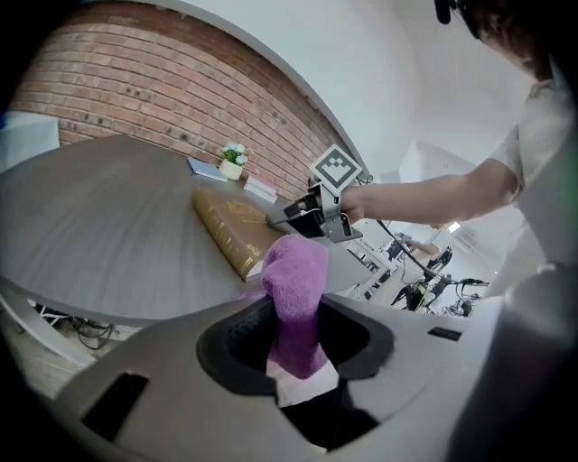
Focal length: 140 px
Point x=221, y=209 sits 0.228 meters from the camera.
The photo places point x=371, y=140 at a depth of 0.985 meters.
Going straight from point x=221, y=209 to point x=218, y=227 covers 0.040 meters.
The camera sees point x=287, y=281 at a depth of 0.082 meters.
Between point x=227, y=143 and point x=199, y=221, the object deeper in the scene is point x=227, y=143.
